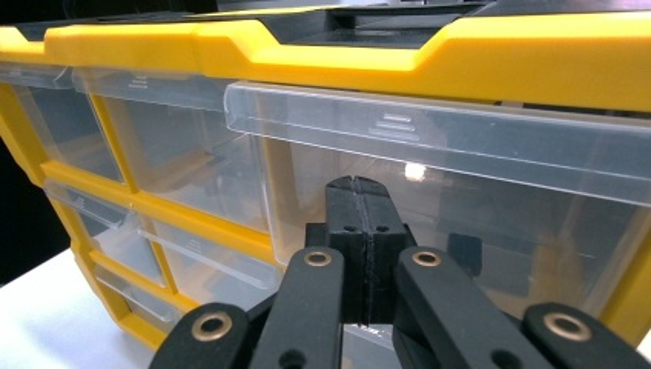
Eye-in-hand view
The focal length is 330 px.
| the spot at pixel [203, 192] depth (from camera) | 0.183 m |
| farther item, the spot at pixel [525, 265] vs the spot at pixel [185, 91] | The spot at pixel [185, 91] |
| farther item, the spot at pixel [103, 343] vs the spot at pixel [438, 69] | The spot at pixel [103, 343] |
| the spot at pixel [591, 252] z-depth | 0.080 m |
